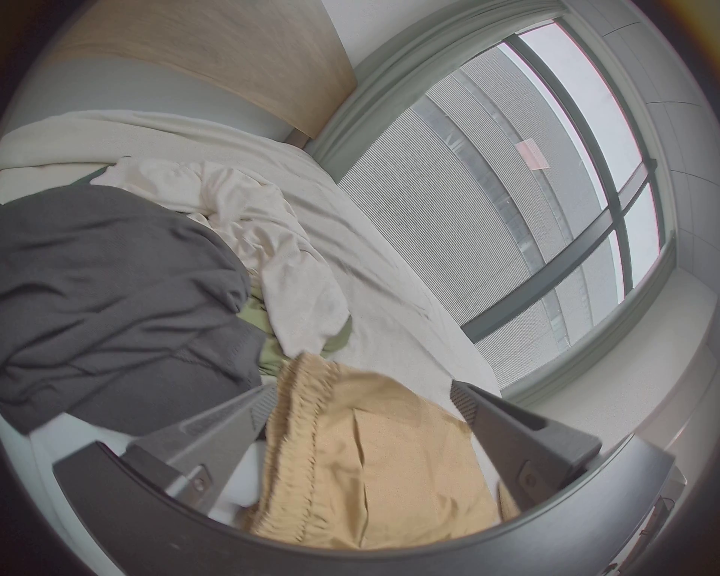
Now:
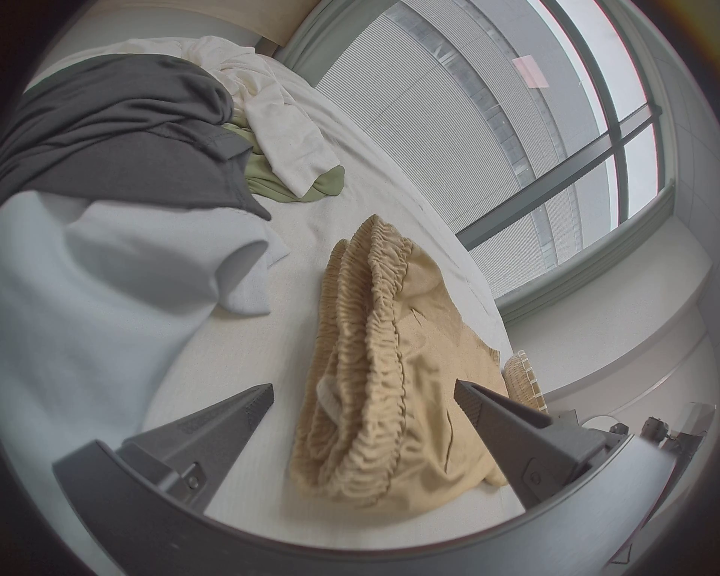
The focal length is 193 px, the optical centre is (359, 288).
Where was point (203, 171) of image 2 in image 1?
[226, 399]
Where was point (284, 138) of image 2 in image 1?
[296, 313]
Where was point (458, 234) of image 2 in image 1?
[466, 325]
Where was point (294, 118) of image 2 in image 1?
[307, 278]
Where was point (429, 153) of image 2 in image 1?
[441, 249]
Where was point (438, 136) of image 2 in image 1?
[449, 232]
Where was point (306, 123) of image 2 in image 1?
[319, 277]
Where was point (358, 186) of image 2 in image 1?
[364, 325]
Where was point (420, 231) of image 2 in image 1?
[424, 354]
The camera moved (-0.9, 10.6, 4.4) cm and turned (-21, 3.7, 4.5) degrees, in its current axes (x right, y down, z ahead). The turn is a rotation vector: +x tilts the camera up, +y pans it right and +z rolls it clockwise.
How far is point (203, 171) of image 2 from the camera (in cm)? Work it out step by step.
Same point in image 1: (226, 399)
Lens distortion: too large to triangulate
Depth ≈ 7.8 cm
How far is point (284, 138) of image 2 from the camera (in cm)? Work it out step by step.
Same point in image 1: (296, 313)
Lens distortion: too large to triangulate
Depth ≈ 15.3 cm
